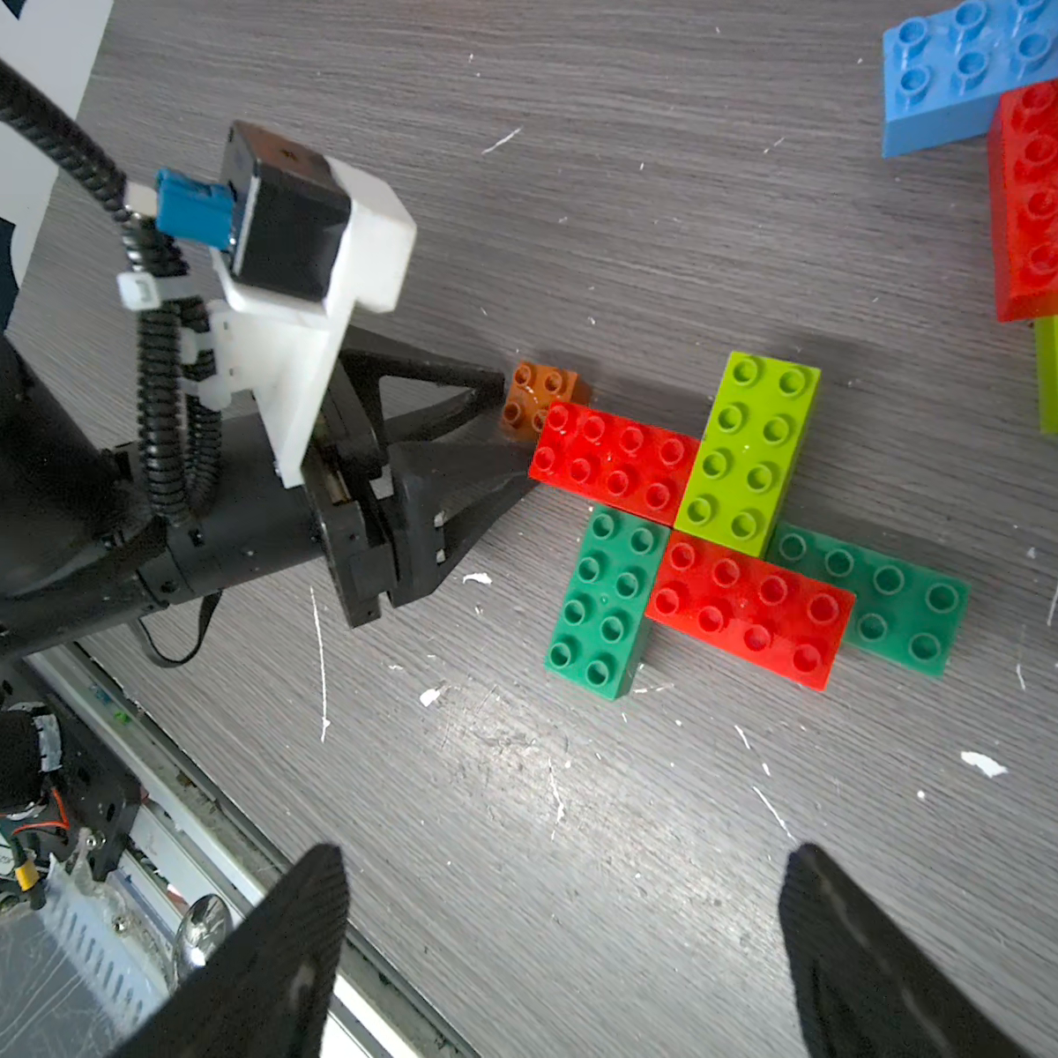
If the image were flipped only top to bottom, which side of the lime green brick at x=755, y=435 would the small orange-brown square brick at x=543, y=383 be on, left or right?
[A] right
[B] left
B

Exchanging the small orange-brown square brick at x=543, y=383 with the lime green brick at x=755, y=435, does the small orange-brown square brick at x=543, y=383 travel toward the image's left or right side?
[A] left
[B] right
B

